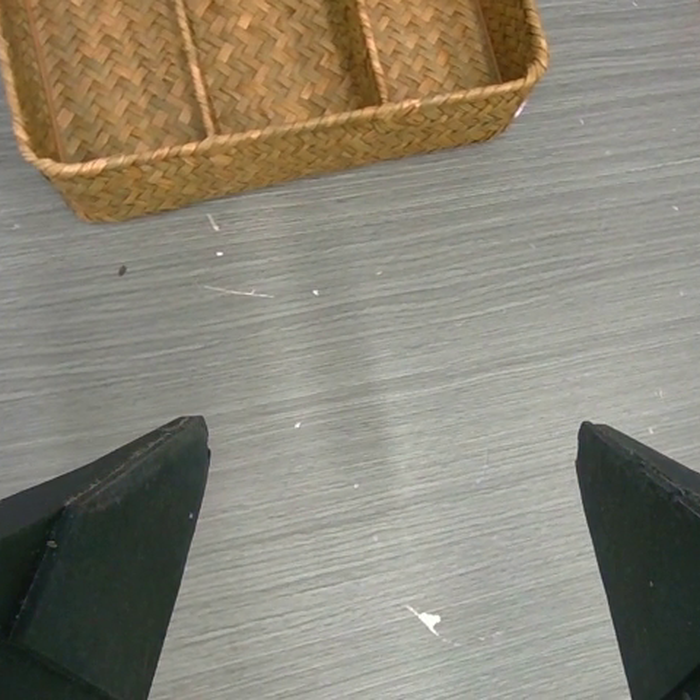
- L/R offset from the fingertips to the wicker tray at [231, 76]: Left: 9.1 cm
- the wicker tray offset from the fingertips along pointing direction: 26.1 cm
